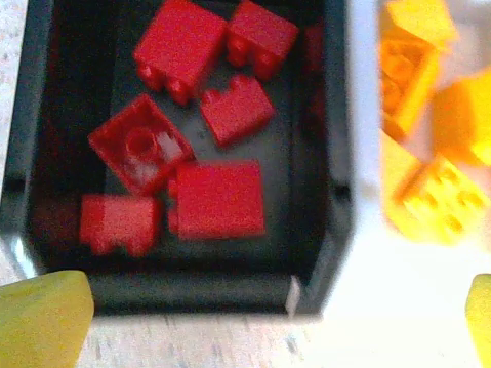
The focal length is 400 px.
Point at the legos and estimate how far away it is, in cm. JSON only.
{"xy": [215, 199], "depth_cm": 18.0}
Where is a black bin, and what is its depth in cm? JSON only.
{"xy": [31, 107], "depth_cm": 13.7}
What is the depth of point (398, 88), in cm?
20.5
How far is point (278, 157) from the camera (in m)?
0.220
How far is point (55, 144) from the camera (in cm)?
15.1
